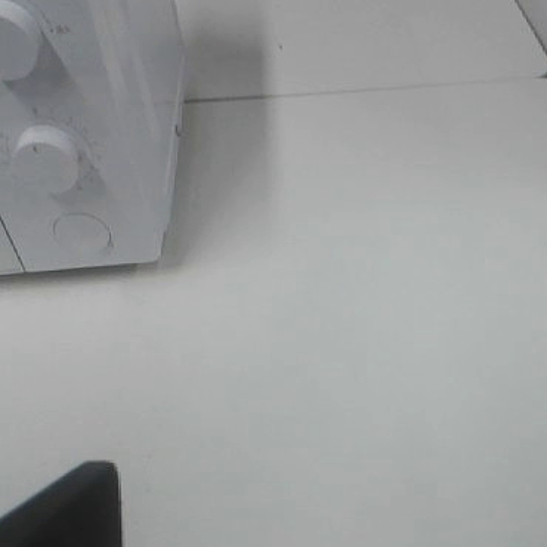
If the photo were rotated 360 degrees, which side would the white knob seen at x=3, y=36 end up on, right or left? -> left
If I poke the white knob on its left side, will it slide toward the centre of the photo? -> yes
